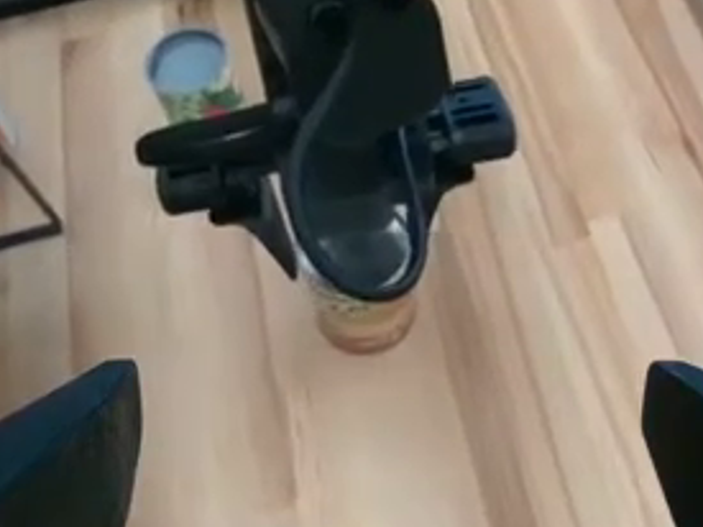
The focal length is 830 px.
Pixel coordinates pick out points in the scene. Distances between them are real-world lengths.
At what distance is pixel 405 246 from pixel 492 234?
23.9 centimetres

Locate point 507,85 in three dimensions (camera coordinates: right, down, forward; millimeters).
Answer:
(121, -138, 651)

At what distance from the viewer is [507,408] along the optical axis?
0.536 m

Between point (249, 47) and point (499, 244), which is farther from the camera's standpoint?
point (249, 47)

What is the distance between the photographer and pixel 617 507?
504mm

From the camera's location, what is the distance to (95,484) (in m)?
0.090

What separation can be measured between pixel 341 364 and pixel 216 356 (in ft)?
0.282

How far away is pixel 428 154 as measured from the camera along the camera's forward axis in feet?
1.332

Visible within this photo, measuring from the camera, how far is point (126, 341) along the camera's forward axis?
1.896 feet

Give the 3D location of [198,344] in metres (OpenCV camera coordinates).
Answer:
(-0.106, 0.055, 0.574)

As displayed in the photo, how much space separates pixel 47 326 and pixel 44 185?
12.2 centimetres

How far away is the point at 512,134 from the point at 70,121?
405 mm

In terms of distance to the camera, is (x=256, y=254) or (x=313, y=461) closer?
(x=313, y=461)

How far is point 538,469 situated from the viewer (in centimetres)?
51.7

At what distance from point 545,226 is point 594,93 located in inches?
4.89

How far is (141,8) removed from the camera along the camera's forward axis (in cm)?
72.4

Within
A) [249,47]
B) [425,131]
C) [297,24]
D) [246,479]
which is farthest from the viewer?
[249,47]

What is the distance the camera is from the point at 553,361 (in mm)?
547

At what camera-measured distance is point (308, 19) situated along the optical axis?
29.3 centimetres

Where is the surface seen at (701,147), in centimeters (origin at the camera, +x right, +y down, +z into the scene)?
(25.4, -8.5, 61.1)

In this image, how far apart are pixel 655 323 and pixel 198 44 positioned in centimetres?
38.2

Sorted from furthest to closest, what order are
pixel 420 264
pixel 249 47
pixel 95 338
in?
pixel 249 47
pixel 95 338
pixel 420 264

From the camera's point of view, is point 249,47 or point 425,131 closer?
point 425,131
